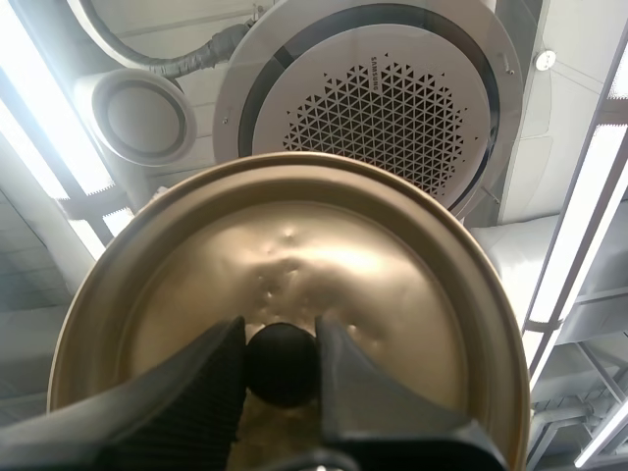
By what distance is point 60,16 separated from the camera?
46.03 inches

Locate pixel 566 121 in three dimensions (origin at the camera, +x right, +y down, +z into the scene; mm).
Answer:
(1044, -483, 1606)

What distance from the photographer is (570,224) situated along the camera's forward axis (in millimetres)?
1474

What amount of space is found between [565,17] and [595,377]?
2.697 metres

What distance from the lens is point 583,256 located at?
1550mm

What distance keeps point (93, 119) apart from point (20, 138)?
0.638 ft

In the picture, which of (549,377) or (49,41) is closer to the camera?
(49,41)

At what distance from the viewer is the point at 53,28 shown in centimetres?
112.5

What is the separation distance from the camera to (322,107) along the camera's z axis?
1.048 m

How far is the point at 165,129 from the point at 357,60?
0.605 meters

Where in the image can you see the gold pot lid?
(286, 285)

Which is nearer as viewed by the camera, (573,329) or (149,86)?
(149,86)

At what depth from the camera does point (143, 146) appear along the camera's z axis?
1.175 m

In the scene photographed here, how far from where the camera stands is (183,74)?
1152 millimetres

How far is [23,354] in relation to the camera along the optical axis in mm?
1902

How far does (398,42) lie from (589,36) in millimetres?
956

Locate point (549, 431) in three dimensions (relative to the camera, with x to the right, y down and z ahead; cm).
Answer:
(190.9, 164.9, 316.3)

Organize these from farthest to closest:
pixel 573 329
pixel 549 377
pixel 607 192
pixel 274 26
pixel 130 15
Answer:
pixel 549 377, pixel 573 329, pixel 130 15, pixel 607 192, pixel 274 26
